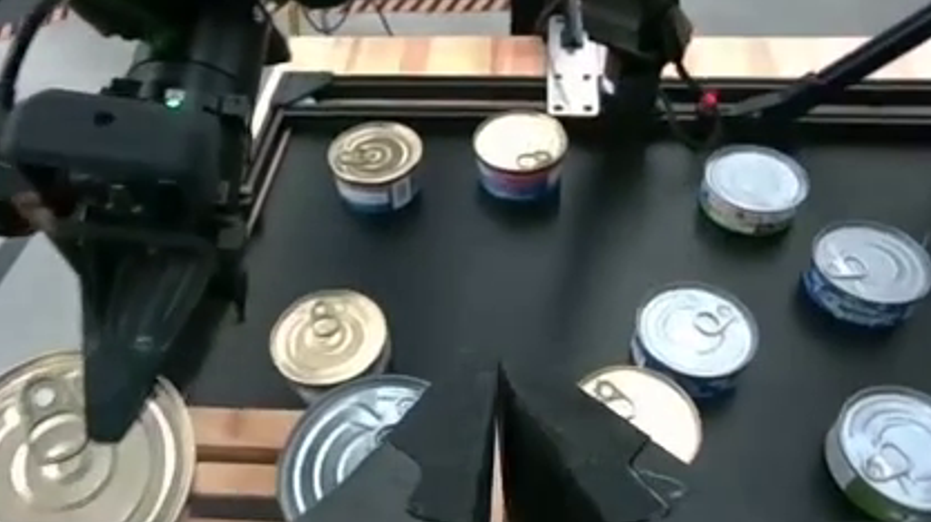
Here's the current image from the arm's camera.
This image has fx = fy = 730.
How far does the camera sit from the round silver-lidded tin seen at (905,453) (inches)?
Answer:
17.8 in
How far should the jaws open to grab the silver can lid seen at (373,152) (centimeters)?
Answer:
8.6 cm
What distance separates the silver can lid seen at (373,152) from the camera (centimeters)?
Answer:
67.4 cm
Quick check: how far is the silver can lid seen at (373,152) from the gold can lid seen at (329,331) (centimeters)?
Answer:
20.2 cm
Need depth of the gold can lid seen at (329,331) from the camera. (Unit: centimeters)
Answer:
54.2 cm
